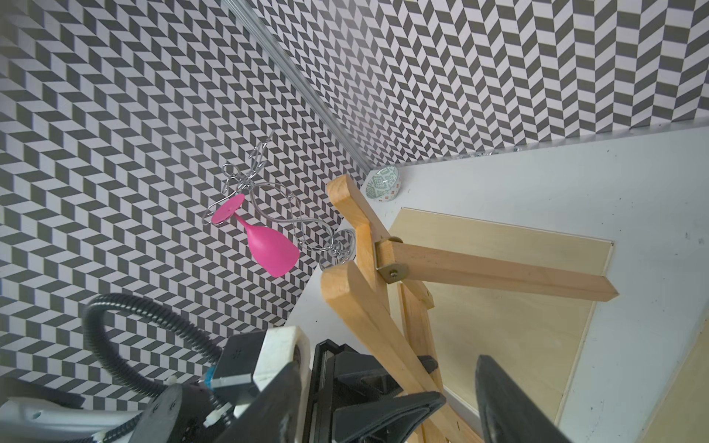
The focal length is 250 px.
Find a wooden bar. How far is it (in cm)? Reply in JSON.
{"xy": [434, 265], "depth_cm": 17.1}
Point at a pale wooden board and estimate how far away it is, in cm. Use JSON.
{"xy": [523, 328], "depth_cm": 37.3}
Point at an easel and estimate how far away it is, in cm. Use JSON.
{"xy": [476, 271], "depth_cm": 18.2}
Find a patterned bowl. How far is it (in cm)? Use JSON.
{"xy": [385, 182], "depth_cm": 74.8}
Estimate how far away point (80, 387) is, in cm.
50.2
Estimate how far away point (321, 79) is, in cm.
71.4
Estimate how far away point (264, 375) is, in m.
0.139
